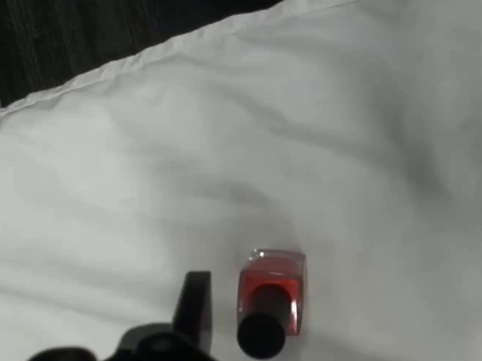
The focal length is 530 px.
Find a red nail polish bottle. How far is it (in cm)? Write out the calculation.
Location: (273, 276)
Endpoints: (238, 302), (303, 306)
Apparent size = sqrt((303 - 238)**2 + (306 - 302)**2) = 65 px
Physical size ~ 2.7 cm
Distance = focal length * physical size / apparent size = 530 * 2.7 / 65 = 22.0 cm
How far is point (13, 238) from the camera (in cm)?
27.1
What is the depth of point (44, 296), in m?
0.274
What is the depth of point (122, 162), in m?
0.259
